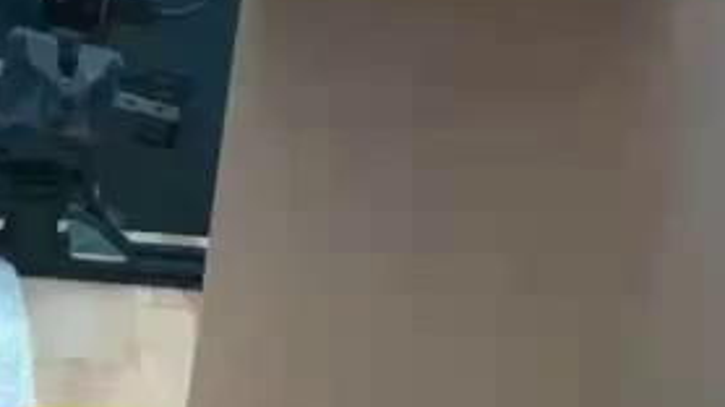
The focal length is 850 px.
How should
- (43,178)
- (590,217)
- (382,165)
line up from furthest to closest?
(43,178)
(382,165)
(590,217)

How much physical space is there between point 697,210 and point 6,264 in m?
0.651

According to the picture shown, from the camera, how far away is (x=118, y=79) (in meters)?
0.597

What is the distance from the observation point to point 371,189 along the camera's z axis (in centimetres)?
22.1

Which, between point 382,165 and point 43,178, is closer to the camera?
point 382,165

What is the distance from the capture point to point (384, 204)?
0.213 metres

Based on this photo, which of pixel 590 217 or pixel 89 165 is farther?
pixel 89 165

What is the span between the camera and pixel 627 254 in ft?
0.466

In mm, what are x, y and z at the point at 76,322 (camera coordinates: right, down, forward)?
(-227, 93, 647)

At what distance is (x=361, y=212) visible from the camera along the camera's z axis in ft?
0.732

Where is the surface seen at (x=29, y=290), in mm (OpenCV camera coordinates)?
(-288, 74, 699)

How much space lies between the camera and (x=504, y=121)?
0.174 metres

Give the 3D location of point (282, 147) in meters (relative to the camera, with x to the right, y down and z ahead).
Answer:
(-0.027, -0.018, 0.281)

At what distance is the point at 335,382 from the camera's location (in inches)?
8.77

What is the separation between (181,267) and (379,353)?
1.907ft

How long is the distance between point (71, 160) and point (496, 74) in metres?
0.458

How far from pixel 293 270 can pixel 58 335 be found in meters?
0.421

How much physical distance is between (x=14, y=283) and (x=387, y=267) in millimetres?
544

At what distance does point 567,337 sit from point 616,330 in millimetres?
11

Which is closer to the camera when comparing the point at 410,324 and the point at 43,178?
the point at 410,324

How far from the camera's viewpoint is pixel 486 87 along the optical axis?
0.181 metres

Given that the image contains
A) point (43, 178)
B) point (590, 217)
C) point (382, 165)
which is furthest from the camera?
point (43, 178)

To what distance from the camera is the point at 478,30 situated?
0.186 metres
